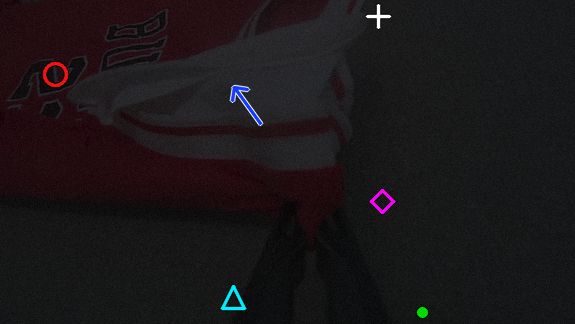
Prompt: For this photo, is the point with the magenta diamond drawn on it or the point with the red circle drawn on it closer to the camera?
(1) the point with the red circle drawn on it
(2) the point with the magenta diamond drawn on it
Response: 2

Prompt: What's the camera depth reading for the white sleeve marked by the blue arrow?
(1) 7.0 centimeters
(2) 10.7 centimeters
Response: 2

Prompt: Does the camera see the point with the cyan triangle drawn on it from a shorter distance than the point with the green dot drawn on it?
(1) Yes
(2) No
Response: 2

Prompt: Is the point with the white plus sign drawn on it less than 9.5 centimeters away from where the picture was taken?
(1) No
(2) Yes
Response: 1

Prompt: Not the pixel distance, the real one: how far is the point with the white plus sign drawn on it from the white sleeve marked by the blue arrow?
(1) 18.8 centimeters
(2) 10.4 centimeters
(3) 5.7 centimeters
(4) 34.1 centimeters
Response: 2

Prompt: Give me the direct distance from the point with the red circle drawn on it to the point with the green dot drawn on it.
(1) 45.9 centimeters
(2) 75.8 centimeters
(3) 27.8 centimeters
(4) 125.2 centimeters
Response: 3

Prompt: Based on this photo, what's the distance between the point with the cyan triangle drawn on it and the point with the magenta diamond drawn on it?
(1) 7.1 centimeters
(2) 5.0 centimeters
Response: 1

